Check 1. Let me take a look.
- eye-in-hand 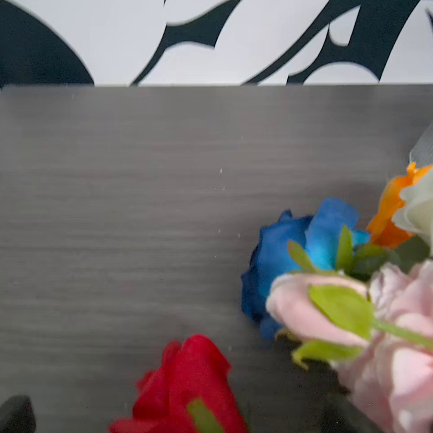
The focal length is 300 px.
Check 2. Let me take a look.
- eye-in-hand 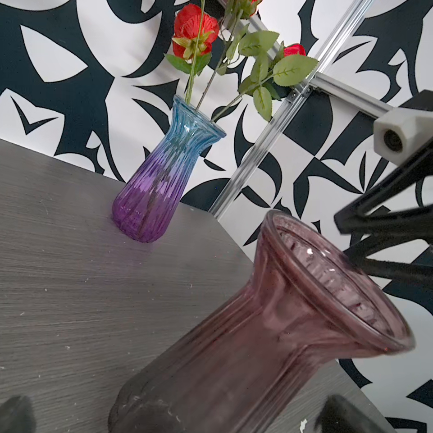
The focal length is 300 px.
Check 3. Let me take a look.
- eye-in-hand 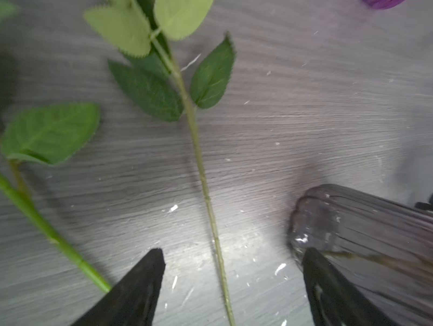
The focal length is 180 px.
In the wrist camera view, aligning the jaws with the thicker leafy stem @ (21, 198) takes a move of 4.8 inches to the left and 0.8 inches up.
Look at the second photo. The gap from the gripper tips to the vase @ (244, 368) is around 3.9 inches.
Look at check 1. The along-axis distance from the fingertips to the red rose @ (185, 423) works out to 0.3 inches.
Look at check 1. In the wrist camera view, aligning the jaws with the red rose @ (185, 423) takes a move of 0.2 inches to the right and 0.6 inches down.
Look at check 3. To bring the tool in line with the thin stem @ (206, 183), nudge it left.
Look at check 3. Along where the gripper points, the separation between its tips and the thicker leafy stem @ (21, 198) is 1.0 inches.
